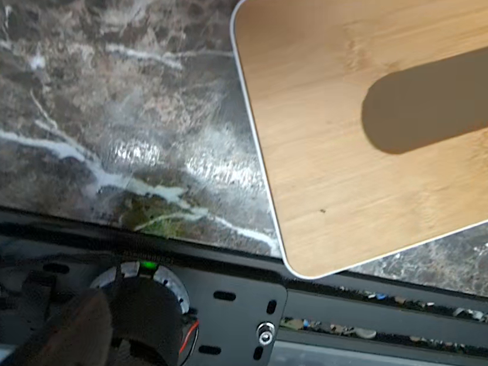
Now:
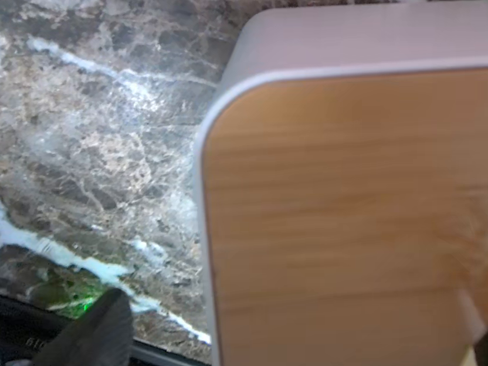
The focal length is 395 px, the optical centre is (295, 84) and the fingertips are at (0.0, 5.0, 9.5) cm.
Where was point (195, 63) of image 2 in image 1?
[207, 41]
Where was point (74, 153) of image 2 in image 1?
[141, 114]
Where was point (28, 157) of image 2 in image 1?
[112, 122]
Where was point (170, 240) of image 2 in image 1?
[209, 163]
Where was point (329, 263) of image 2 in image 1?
[288, 69]
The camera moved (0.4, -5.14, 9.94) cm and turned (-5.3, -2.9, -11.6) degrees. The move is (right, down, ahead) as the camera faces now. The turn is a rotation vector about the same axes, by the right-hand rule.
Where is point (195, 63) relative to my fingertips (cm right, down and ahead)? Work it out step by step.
In image 1: (207, 41)
Lens distortion: small
With the camera's turn undone = (207, 41) rotated by (5.3, 2.9, 11.6) degrees = (241, -11)
Parallax in y = -11 - 63 = -74 px
Pixels from centre = -11 - 84 = -95 px
Depth = (focal length * move down - pixels from centre * move ahead) / parallax = (395 * (-5.14) - (-95) * 9.94) / (-74) = (-2030.3 - (-944.3)) / (-74) = -1086 / (-74) = 14.7 cm
Right of the camera = (x - centre x) * depth / focal length = (195 - 295) * 14.7 / 395 = -3.7 cm
Down from the camera = (y - centre y) * depth / focal length = (63 - 84) * 14.7 / 395 = -0.8 cm
From the fingertips = (right, down, depth) - fingertips = (-3.7, -0.8, 14.7) - (0.0, 5.0, 9.5) = (-3.7, -5.8, 5.2) cm
Between the fingers? no
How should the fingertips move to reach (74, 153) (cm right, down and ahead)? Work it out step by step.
In image 1: (141, 114)
Lens distortion: small
With the camera's turn undone = (141, 114) rotated by (5.3, 2.9, 11.6) degrees = (164, 48)
Parallax in y = 48 - 153 = -105 px
Pixels from centre = 48 - 84 = -36 px
Depth = (focal length * move down - pixels from centre * move ahead) / parallax = (395 * (-5.14) - (-36) * 9.94) / (-105) = (-2030.3 - (-357.84)) / (-105) = -1672.46 / (-105) = 15.9 cm
Right of the camera ~ -8.9 cm
Down from the camera ~ 2.6 cm
From the fingertips = (right, down, depth) - fingertips = (-8.9, 2.6, 15.9) - (0.0, 5.0, 9.5) = (-8.9, -2.4, 6.4) cm
Between the fingers? no
